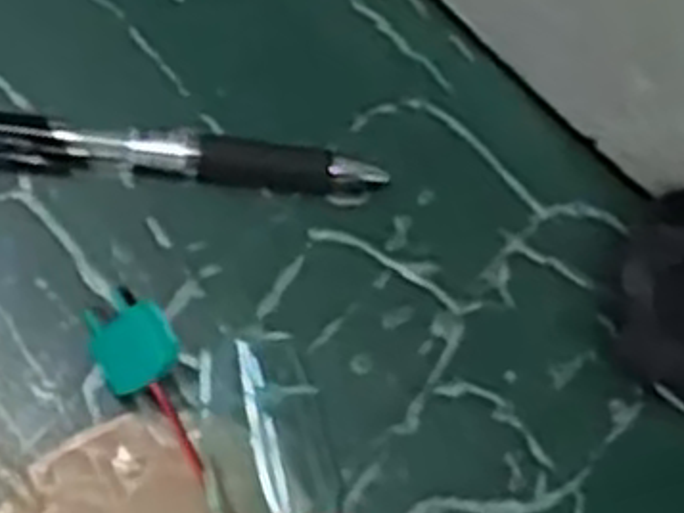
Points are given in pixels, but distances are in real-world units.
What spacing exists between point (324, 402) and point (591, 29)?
0.120m

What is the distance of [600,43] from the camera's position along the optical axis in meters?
0.361

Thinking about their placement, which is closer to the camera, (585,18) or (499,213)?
(585,18)

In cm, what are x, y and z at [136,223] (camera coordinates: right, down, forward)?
(-5.8, -1.0, 37.8)

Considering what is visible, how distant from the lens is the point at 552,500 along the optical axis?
0.377 metres

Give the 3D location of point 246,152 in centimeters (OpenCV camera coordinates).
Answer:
(-2.7, -2.9, 38.1)

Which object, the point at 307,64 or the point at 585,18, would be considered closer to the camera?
the point at 585,18

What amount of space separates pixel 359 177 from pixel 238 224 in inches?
1.45

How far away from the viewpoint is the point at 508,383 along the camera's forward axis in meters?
0.383

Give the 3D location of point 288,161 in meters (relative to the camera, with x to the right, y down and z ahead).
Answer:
(-0.015, -0.027, 0.381)

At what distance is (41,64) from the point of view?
386 mm

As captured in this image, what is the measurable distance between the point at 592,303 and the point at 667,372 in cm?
2.7

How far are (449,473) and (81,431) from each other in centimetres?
10.1

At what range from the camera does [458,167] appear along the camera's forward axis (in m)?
0.397

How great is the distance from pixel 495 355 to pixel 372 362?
0.035 m

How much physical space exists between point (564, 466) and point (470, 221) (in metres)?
0.073

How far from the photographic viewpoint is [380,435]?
1.226ft

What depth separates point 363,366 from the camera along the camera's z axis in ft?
1.236

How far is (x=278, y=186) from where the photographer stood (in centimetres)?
38.5

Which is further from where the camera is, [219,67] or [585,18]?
[219,67]

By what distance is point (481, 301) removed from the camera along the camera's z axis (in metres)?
0.388
